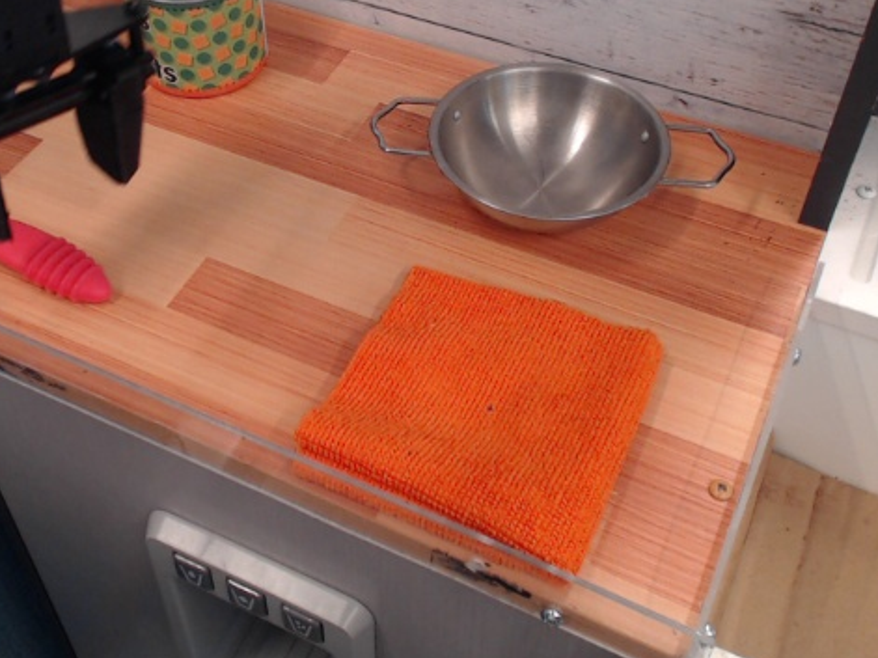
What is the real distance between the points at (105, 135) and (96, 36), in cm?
4.7
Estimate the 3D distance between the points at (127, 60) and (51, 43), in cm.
3.6
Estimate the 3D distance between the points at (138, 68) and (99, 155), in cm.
5.0
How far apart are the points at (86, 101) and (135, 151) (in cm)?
2.9
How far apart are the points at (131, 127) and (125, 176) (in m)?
0.02
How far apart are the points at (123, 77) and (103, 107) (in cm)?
1.8
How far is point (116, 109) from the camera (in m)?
0.42
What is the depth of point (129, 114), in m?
0.43
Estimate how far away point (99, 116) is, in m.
0.43
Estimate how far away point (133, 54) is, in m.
0.43
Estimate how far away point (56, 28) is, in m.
0.39
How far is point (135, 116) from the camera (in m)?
0.43
